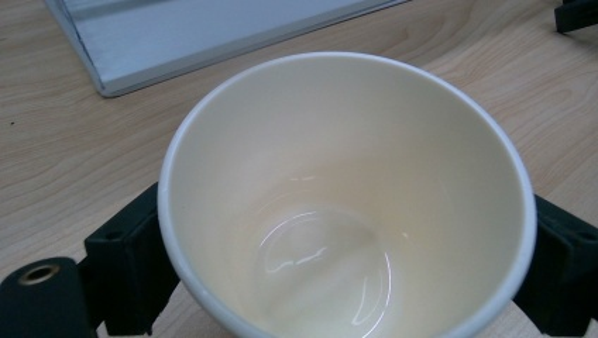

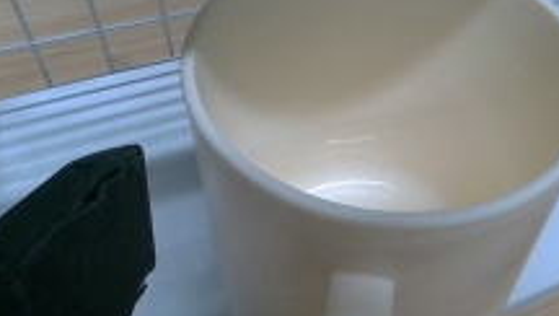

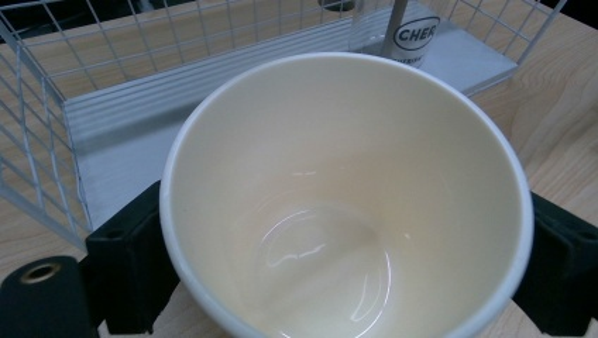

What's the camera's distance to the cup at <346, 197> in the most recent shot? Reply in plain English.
0.139 m, roughly.
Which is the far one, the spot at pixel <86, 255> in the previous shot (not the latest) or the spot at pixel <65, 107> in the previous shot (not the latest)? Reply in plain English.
Looks like the spot at pixel <65, 107> in the previous shot (not the latest).
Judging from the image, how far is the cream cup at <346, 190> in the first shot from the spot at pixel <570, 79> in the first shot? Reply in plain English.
Best guess: 0.255 m.
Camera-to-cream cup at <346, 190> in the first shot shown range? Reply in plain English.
That's 0.125 m.
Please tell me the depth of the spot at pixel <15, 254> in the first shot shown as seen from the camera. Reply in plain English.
It's about 0.148 m away.
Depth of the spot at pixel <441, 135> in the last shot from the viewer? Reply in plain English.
It's 0.092 m away.
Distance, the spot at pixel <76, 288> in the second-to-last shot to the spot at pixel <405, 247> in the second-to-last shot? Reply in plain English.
That's roughly 0.047 m.
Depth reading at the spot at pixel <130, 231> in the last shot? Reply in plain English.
About 0.063 m from the camera.
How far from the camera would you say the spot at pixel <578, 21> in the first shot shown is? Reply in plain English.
It's about 0.278 m away.
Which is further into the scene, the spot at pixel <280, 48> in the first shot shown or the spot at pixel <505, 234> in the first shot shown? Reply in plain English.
Probably the spot at pixel <280, 48> in the first shot shown.
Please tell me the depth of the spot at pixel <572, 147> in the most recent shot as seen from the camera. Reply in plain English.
Depth: 0.264 m.
